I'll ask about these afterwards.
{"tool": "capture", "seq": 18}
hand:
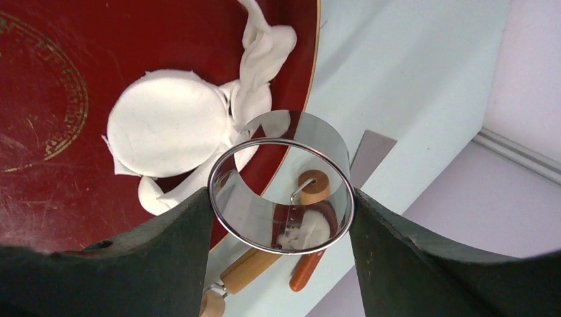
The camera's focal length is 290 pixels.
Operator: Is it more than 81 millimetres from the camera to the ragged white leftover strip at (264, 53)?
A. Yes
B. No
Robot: A
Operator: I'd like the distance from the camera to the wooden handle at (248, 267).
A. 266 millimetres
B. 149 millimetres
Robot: A
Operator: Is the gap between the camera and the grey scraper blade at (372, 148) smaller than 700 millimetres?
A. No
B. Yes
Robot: B
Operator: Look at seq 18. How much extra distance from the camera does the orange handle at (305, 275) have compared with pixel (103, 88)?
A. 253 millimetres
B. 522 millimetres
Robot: A
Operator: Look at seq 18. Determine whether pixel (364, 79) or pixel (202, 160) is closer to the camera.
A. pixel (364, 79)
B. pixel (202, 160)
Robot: B
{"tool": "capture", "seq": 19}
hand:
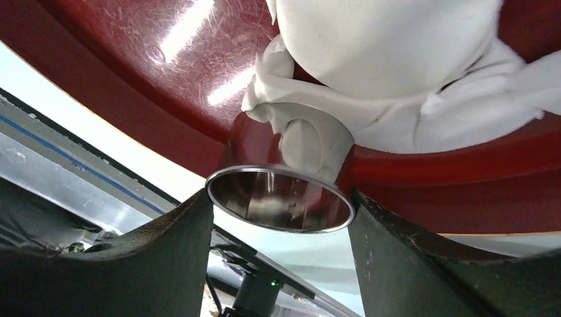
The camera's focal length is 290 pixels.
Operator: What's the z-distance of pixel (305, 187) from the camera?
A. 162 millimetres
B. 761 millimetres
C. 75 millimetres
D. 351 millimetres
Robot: A
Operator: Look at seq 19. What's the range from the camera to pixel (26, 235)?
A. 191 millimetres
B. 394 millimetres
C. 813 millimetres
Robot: C
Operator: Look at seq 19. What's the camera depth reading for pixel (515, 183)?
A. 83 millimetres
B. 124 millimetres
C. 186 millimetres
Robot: B
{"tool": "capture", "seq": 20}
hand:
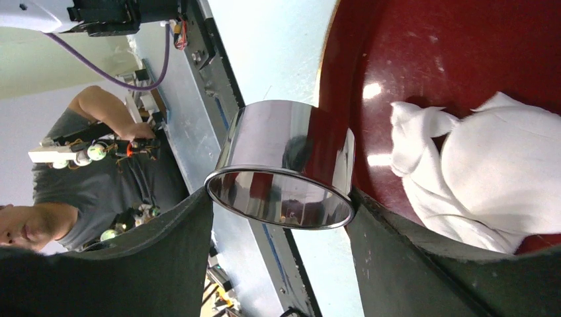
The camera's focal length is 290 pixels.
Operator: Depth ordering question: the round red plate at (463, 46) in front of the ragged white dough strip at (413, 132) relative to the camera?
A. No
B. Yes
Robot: B
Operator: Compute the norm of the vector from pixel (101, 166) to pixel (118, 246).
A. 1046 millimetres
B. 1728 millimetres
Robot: A
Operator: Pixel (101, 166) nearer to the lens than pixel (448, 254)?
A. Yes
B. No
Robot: B
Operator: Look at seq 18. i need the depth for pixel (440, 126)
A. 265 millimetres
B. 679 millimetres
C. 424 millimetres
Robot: C
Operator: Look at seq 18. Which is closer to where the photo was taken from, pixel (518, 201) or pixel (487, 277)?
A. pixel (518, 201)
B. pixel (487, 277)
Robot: B
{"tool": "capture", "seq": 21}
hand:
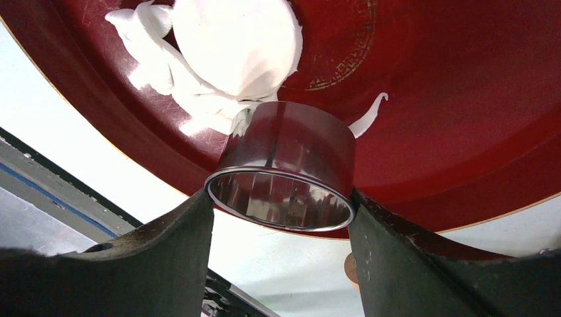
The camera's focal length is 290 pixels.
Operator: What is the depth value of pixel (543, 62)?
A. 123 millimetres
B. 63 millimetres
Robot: A
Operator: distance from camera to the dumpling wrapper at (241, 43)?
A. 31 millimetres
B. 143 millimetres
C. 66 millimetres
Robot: B
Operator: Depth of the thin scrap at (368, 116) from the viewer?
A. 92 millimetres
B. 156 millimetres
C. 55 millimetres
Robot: B
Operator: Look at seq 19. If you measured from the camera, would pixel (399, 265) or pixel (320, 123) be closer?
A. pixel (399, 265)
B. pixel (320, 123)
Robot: A
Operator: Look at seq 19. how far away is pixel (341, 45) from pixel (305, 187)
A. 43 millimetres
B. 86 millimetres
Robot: B
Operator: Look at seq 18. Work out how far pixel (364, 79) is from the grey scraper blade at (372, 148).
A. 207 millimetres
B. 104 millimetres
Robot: B
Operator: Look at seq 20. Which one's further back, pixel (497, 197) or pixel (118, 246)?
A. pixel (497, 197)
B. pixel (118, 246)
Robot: A
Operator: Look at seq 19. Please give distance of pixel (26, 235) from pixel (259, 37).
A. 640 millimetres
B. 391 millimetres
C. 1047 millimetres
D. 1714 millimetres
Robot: C
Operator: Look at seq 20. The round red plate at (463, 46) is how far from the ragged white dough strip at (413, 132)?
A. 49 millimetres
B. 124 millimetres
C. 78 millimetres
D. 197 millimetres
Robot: A
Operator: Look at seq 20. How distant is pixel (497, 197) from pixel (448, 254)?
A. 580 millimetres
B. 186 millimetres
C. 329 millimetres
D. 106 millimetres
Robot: D
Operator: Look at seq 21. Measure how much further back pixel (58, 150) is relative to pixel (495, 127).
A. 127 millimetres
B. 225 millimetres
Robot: A
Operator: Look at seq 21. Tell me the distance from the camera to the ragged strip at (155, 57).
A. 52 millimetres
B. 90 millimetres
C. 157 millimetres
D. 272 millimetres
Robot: C
